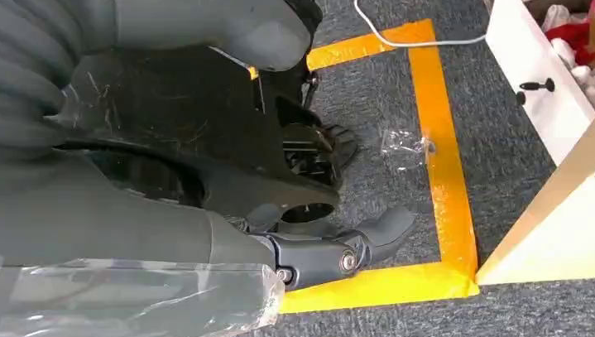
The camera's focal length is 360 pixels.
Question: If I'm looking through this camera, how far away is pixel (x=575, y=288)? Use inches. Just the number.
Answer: 18.7

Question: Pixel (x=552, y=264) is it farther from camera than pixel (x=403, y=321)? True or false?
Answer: false

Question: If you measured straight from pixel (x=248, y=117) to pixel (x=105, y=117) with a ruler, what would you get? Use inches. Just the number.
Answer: 3.4

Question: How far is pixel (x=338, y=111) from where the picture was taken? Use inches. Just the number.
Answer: 27.0

